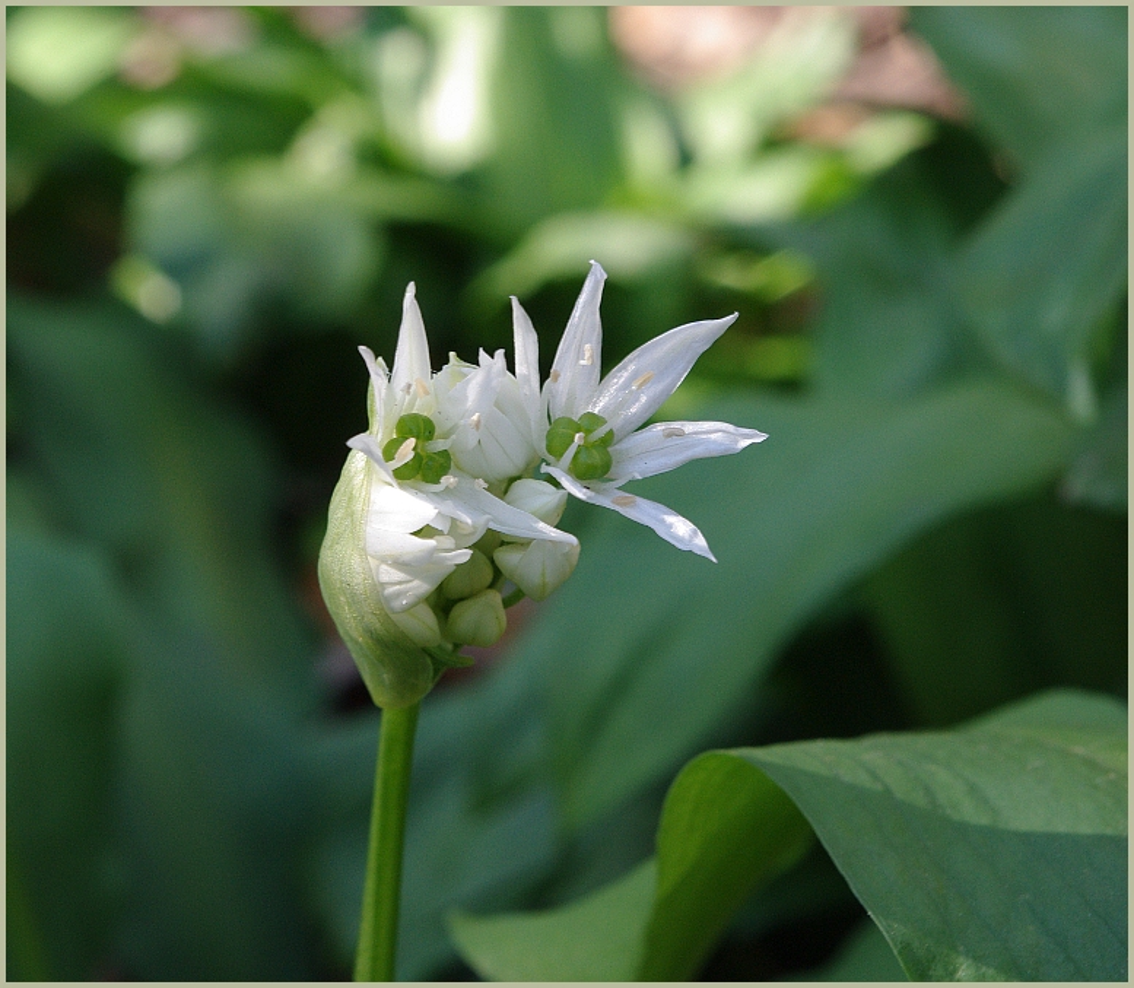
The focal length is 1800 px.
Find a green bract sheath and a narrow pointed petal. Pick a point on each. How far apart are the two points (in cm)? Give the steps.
Green bract sheath: at (364, 599), depth: about 12.3 cm
Narrow pointed petal: at (641, 512), depth: about 12.0 cm
Difference in the image plane: about 2.0 cm
Depth difference = 12.3 - 12.0 = 0.3 cm
Straight-line distance = sqrt(difference in the image plane^2 + depth difference^2) = sqrt(2.0^2 + 0.3^2) = 2.0 cm
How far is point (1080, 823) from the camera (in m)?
0.143
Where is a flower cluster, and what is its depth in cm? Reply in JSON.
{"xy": [491, 482], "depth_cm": 12.5}
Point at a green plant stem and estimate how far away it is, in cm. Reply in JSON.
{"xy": [387, 847], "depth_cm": 13.4}
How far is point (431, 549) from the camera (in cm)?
11.8
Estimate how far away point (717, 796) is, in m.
0.146
